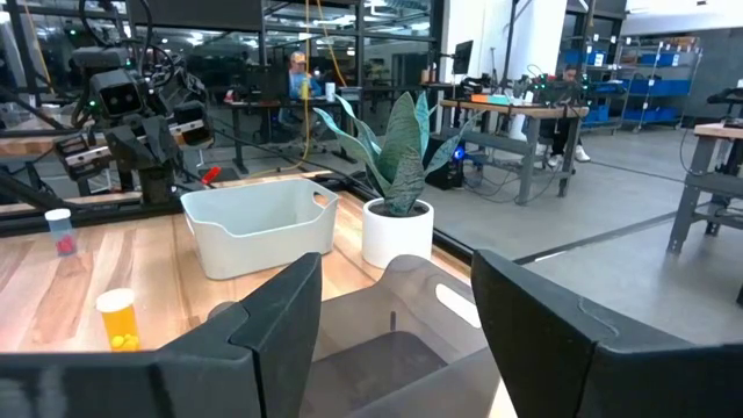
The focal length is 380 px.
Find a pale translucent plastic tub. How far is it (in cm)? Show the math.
Location: (249, 238)
Edges: (196, 238), (336, 210)
Size in pixels = sqrt((336 - 196)**2 + (238 - 210)**2) = 143 px
Physical size ~ 17.9 cm
Depth = focal length * physical size / size in pixels = 380 * 17.9 / 143 = 47.6 cm
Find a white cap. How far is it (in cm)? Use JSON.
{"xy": [60, 214], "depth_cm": 51.7}
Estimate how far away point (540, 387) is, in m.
0.074
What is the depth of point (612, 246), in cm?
262.4
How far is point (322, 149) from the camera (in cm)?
524.7
